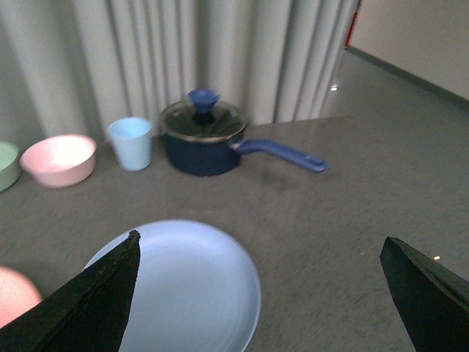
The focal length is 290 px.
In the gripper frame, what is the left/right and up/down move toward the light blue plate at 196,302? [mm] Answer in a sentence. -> 56 millimetres to the left and 242 millimetres down should do it.
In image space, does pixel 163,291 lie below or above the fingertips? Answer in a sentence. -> In the image, pixel 163,291 is below the fingertips.
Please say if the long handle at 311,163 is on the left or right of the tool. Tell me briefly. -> Going by the photo, right.
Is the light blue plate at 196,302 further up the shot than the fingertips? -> No.
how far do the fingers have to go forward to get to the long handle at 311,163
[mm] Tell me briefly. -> Close to 335 millimetres.
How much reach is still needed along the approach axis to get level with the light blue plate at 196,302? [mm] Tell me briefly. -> Close to 159 millimetres.
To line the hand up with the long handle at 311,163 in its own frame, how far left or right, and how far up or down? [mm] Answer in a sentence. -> To center the long handle at 311,163 on the tool axis, the gripper moves 112 millimetres to the right and 138 millimetres down.
